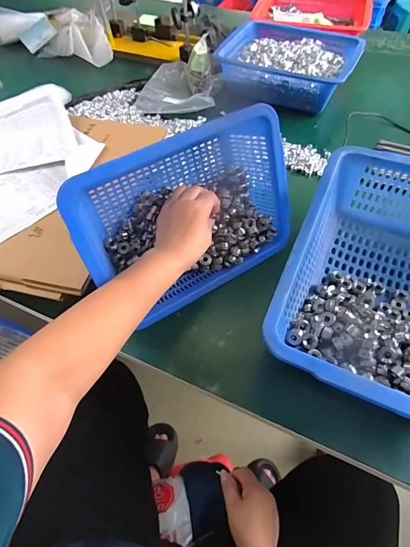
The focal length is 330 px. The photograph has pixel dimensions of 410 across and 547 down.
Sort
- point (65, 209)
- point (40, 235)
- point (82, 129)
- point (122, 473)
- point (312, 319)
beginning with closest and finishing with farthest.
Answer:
point (65, 209), point (312, 319), point (40, 235), point (122, 473), point (82, 129)

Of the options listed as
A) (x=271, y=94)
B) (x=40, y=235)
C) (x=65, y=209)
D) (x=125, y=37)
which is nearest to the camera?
(x=65, y=209)

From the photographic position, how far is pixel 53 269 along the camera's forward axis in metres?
0.500

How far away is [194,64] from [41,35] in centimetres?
55.1

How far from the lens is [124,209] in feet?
1.602

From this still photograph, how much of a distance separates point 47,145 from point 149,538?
2.413 feet

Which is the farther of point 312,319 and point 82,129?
point 82,129

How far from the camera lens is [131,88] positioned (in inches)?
33.18

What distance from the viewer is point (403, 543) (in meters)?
1.096

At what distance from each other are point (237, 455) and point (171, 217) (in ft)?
2.882

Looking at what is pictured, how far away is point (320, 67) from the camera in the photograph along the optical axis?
2.467 feet

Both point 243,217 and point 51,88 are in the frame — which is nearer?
point 243,217

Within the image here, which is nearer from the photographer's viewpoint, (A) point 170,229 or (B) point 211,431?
(A) point 170,229

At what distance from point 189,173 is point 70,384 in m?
0.347

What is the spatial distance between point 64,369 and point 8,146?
514mm

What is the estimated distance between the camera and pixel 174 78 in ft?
2.779

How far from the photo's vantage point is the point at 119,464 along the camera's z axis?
2.022ft

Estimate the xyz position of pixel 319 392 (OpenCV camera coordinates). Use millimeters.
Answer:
(156, 162, 446)

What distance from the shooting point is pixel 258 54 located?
0.815m

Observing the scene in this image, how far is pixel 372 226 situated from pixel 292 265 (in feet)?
0.764

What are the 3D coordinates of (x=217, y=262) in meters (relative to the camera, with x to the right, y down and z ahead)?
(0.021, -0.018, 0.518)

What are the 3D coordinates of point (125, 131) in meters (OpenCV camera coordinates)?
(-0.169, -0.302, 0.698)

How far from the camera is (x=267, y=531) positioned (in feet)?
1.442
